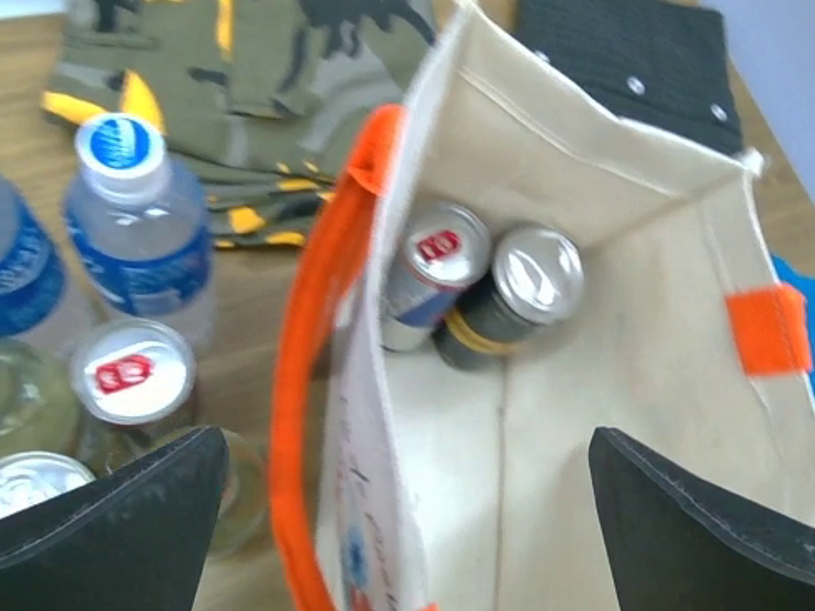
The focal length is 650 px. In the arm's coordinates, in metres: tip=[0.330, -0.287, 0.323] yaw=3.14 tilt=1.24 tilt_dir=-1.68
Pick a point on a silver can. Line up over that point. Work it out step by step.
Silver can: pixel (17, 481)
Where the gripper would land: (310, 522)
Gap right in the image ≈ -0.122 m
Gap up in the image ≈ 0.011 m
Image right, in the arm's axes = (cos(yaw), sin(yaw)) = (cos(3.14), sin(3.14)) = (-1.000, 0.002)
Image up, in the arm's axes = (-sin(yaw), cos(yaw)) = (-0.002, -1.000)
Move = gap right × image right + gap up × image up = -0.122 × (-1.000, 0.002) + 0.011 × (-0.002, -1.000) = (0.122, -0.011) m
Target = tip + move = (0.330, -0.287) + (0.122, -0.011) = (0.452, -0.298) m
Length of the move = √(0.122² + (-0.011)²) = 0.122 m
Lined up already (within 0.02 m)? 0.122 ≥ 0.02, so no
